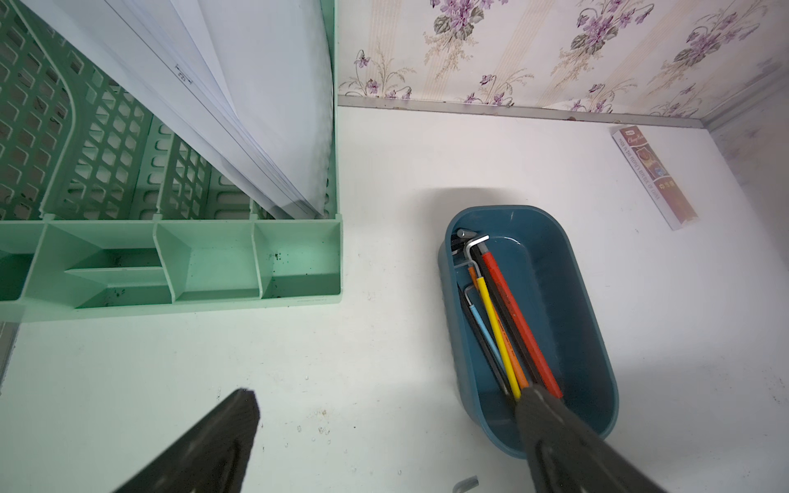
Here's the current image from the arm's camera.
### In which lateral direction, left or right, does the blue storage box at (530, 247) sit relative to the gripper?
Right.

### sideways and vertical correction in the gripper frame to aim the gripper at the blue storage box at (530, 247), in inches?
Right: 7.9 inches, then down: 3.8 inches.

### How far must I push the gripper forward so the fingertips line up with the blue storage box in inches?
11.4 inches.

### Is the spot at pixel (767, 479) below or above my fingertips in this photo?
Below.

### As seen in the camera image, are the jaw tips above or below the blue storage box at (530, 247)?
Below.

